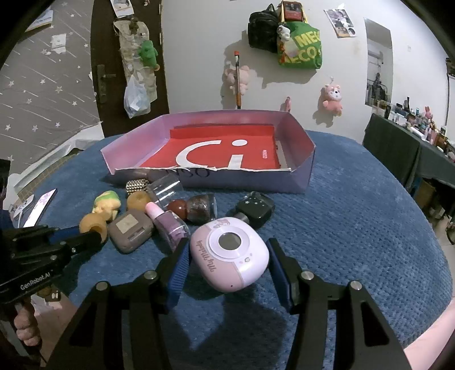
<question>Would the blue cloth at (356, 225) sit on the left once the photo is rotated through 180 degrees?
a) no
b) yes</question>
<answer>b</answer>
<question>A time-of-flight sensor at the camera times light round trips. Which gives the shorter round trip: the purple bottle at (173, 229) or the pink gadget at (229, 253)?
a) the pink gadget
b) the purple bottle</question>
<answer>a</answer>
